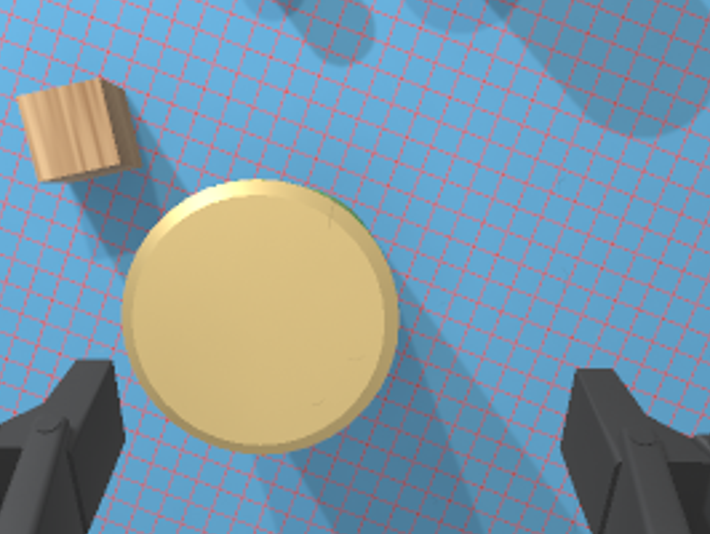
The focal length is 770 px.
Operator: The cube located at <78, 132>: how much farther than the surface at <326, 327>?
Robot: 7 centimeters
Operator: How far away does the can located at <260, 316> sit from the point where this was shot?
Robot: 20 centimeters
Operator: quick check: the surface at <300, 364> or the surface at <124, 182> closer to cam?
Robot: The surface at <300, 364>
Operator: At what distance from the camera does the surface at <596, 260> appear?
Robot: 31 centimeters
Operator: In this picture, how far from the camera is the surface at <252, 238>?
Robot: 20 centimeters
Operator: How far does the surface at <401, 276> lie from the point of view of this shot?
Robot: 31 centimeters
